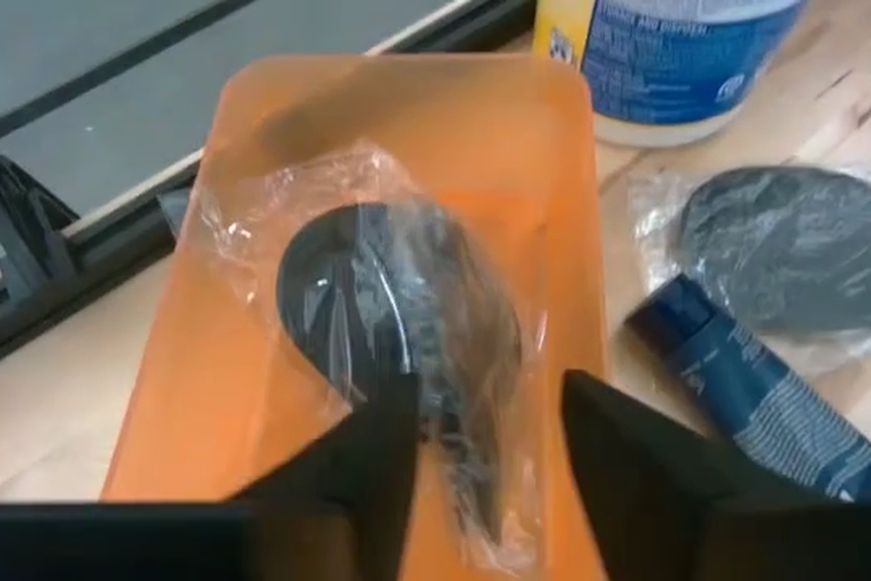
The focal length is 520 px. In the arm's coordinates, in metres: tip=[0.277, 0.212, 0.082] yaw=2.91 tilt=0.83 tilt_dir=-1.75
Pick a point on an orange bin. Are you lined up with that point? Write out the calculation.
Orange bin: pixel (479, 120)
Spot straight below the gripper: (494, 421)
Error right in the picture ≈ 0.000 m
Error up in the picture ≈ 0.118 m
Picture right, in the arm's axes = (cos(yaw), sin(yaw)) = (cos(2.91), sin(2.91)) = (-0.973, 0.230)
Picture up, in the arm's axes = (-sin(yaw), cos(yaw)) = (-0.230, -0.973)
Move = error right × picture right + error up × picture up = 0.000 × (-0.973, 0.230) + 0.118 × (-0.230, -0.973) = (-0.027, -0.115) m
Goal = tip + move = (0.277, 0.212) + (-0.027, -0.115) = (0.250, 0.097) m
Distance to move = √((-0.027)² + (-0.115)²) = 0.118 m
Lined up (within 0.02 m)? 0.118 ≥ 0.02, so no
